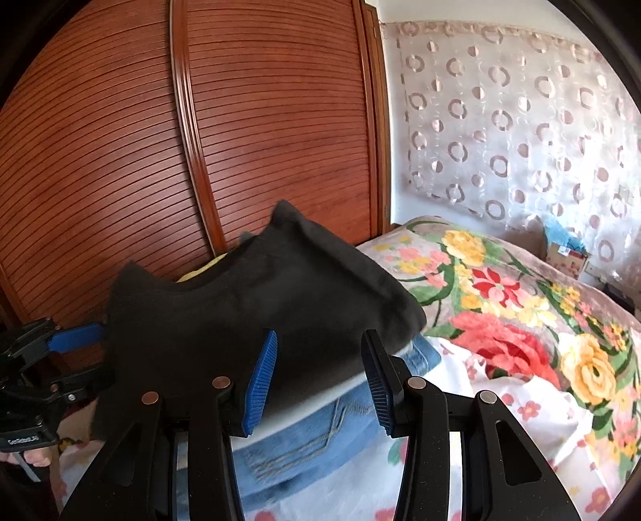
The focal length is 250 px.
* **farther from lens, pixel (123, 354) or pixel (481, 166):** Pixel (481, 166).
* **pixel (489, 213) depth from viewpoint:** 4.4ft.
* **pixel (197, 95) depth (from camera):** 1.4ft.
* **deeper of pixel (459, 121) and pixel (411, 152):** Pixel (411, 152).
* **depth at pixel (176, 241):** 1.9ft.
